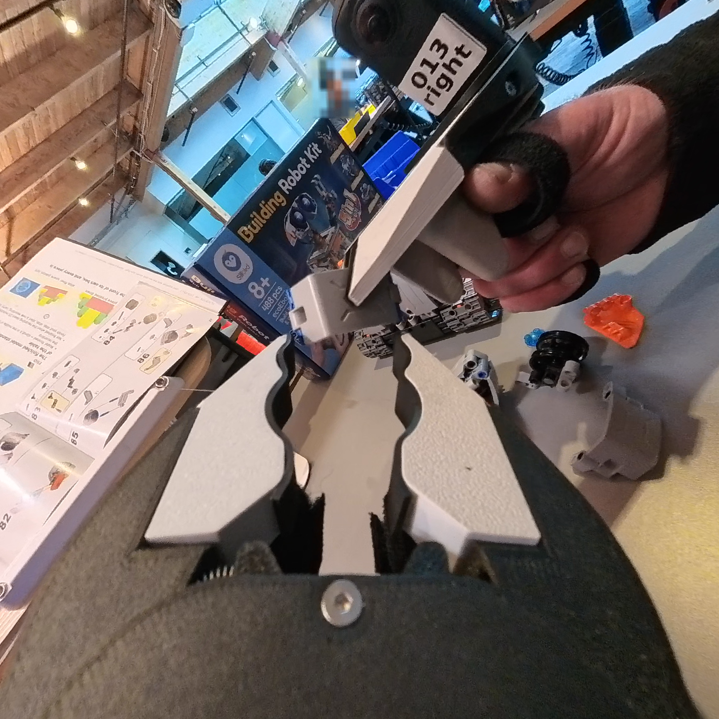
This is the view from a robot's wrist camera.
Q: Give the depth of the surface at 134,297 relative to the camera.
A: 38.5 centimeters
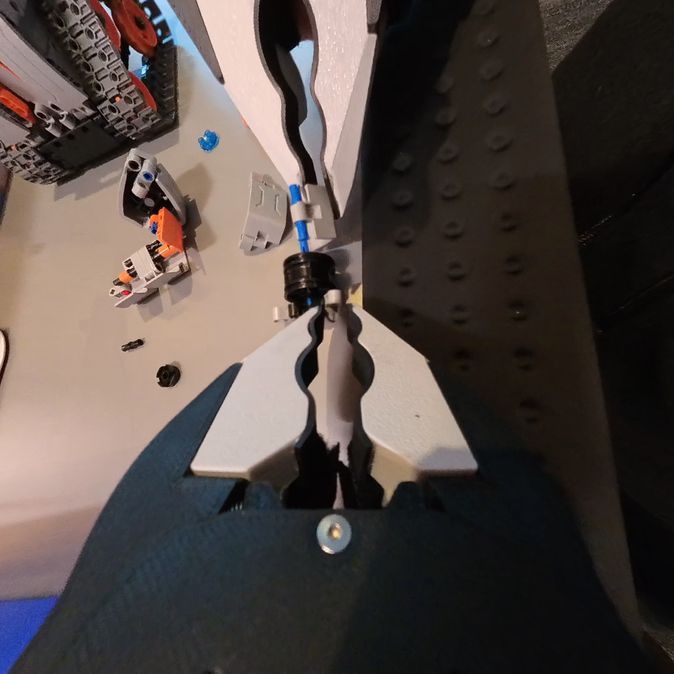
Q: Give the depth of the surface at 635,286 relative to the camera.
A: 10.5 centimeters
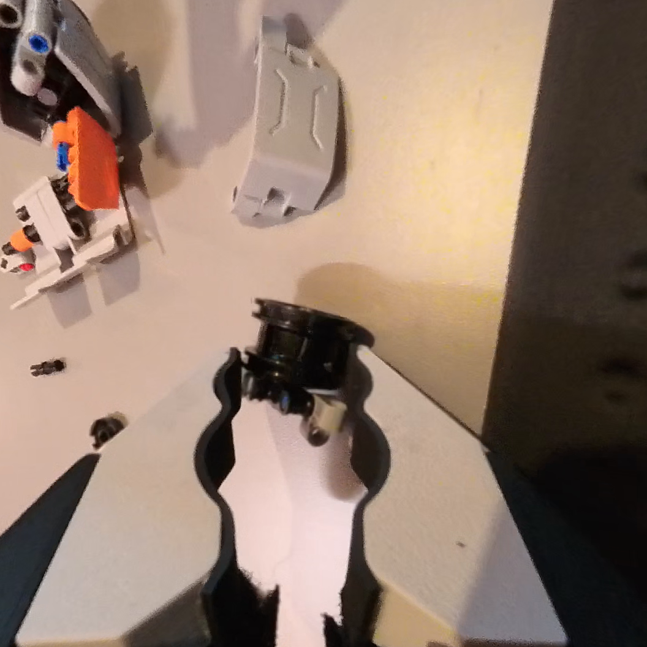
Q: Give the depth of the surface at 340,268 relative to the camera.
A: 15.9 centimeters
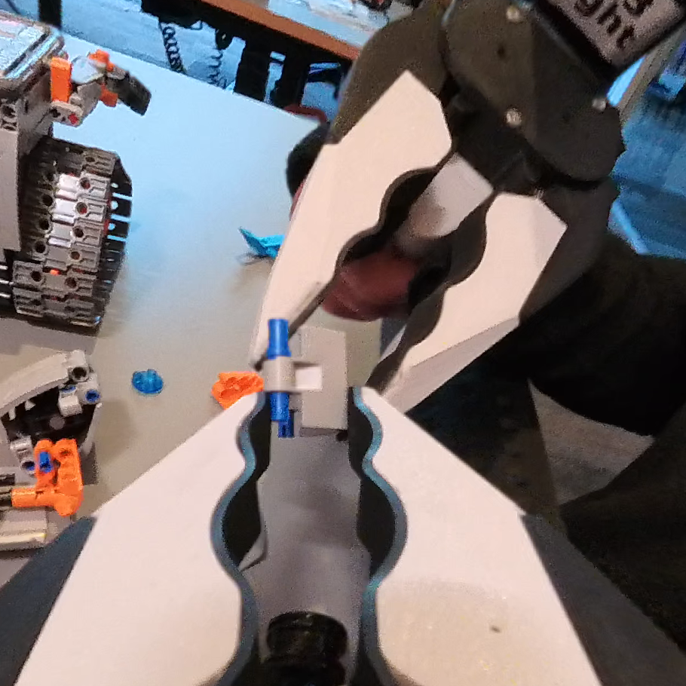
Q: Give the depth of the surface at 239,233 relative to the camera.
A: 48.0 centimeters
